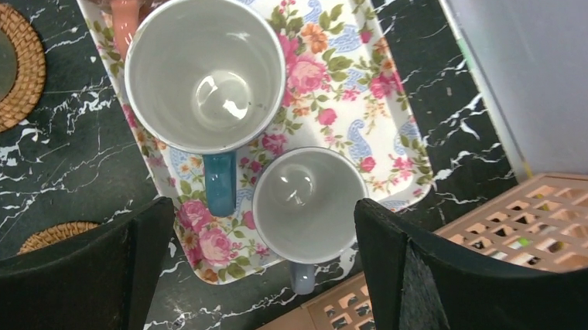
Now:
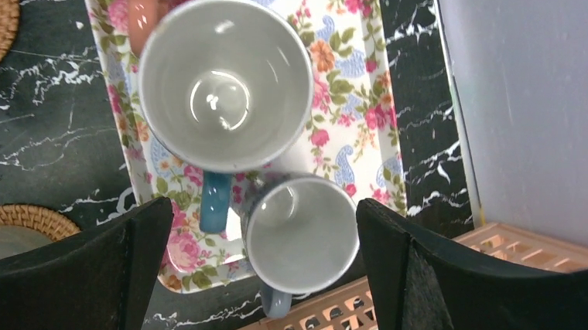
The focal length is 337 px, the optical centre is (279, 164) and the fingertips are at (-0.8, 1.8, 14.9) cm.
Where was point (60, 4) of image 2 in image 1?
[75, 45]
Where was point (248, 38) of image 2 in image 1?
[221, 29]
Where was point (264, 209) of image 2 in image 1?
[280, 192]
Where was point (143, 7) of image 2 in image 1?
[127, 25]
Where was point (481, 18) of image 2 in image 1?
out of view
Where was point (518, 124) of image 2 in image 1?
[540, 59]
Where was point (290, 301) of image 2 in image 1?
[314, 272]
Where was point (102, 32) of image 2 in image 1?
[111, 60]
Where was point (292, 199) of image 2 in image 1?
[309, 180]
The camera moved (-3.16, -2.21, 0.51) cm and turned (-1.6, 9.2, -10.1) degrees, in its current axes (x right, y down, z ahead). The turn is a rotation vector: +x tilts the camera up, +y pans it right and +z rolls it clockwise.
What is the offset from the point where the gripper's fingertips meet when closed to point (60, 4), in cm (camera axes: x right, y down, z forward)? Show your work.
Same point in image 1: (75, 45)
Lens distortion: small
Corrected for the turn = (75, 45) rotated by (1.6, -9.2, 10.1) degrees = (19, -24)
Parallax in x = 19 - 60 = -41 px
Pixels from centre = 19 - 279 = -260 px
Depth = (focal length · move right - pixels from centre · move ahead) / parallax = (337 · (-3.16) - (-260) · 0.51) / (-41) = (-1064.92 - (-132.6)) / (-41) = -932.32 / (-41) = 22.7 cm
Right of the camera ≈ -15.0 cm
Down from the camera ≈ -11.0 cm
From the fingertips = (right, down, depth) - fingertips = (-15.0, -11.0, 22.7) - (-0.8, 1.8, 14.9) = (-14.2, -12.8, 7.8) cm
Between the fingers? no
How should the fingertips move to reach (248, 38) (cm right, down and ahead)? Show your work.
Same point in image 1: (221, 29)
Lens distortion: small
Corrected for the turn = (221, 29) rotated by (1.6, -9.2, 10.1) degrees = (190, -1)
Parallax in x = 190 - 248 = -58 px
Pixels from centre = 190 - 279 = -89 px
Depth = (focal length · move right - pixels from centre · move ahead) / parallax = (337 · (-3.16) - (-89) · 0.51) / (-58) = (-1064.92 - (-45.39)) / (-58) = -1019.53 / (-58) = 17.6 cm
Right of the camera = (x - centre x) · depth / focal length = (248 - 279) · 17.6 / 337 = -1.6 cm
Down from the camera = (y - centre y) · depth / focal length = (38 - 164) · 17.6 / 337 = -6.6 cm
From the fingertips = (right, down, depth) - fingertips = (-1.6, -6.6, 17.6) - (-0.8, 1.8, 14.9) = (-0.8, -8.4, 2.7) cm
Between the fingers? no
